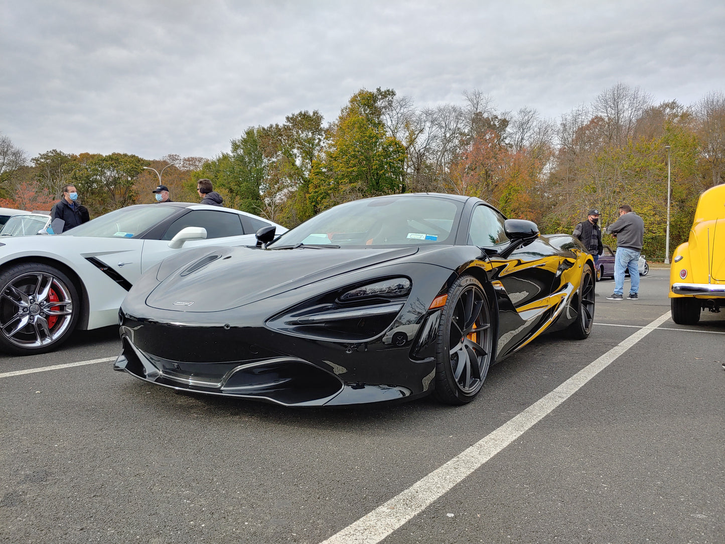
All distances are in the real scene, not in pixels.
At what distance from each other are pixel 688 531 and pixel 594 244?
1008cm

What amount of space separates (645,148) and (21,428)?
3791cm

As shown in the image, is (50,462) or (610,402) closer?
(50,462)

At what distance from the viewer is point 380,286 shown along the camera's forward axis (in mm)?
2486

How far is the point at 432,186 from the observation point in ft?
124

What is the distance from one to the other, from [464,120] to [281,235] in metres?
41.1

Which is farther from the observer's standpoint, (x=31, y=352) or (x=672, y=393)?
(x=31, y=352)

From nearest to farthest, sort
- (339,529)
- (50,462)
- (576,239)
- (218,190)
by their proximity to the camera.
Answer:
(339,529)
(50,462)
(576,239)
(218,190)

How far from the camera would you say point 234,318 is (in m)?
2.36

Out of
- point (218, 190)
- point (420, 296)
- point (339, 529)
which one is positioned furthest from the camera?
point (218, 190)

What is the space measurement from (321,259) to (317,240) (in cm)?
68

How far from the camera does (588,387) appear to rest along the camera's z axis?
3338mm

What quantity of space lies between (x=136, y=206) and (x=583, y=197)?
32.0 m

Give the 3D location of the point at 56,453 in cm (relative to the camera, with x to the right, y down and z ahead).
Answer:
(-125, 75, 212)

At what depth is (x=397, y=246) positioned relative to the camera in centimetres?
307

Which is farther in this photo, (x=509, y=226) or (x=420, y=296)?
(x=509, y=226)

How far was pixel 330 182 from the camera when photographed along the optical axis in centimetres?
4309

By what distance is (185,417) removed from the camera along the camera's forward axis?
8.43ft

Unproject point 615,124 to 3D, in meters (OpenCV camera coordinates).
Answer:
(19.48, -11.38, 39.84)

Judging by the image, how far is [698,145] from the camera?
41.2 meters

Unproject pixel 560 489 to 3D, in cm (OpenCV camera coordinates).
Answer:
(74, 81, 192)

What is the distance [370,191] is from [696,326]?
34.9 m

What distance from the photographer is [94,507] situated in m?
1.71
